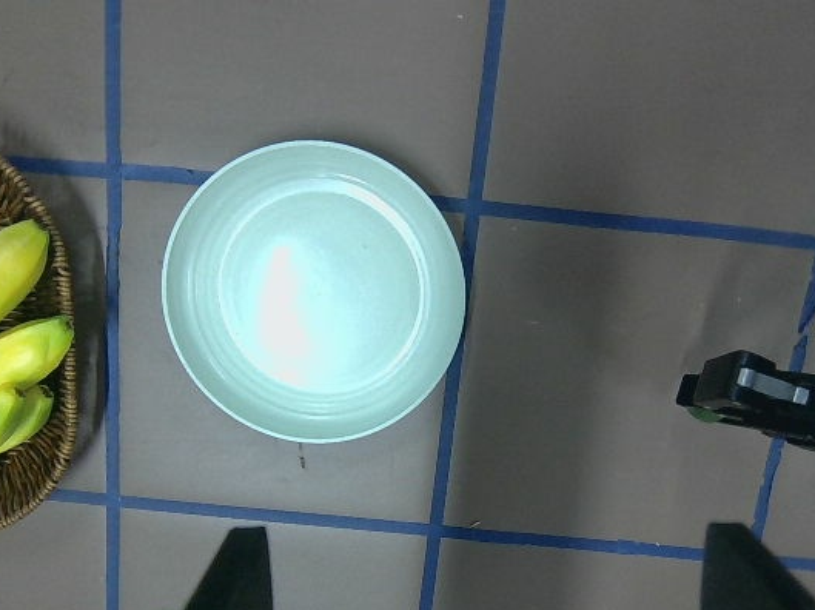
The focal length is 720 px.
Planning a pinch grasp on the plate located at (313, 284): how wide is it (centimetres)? 19.4 cm
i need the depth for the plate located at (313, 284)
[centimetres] 47.9 cm
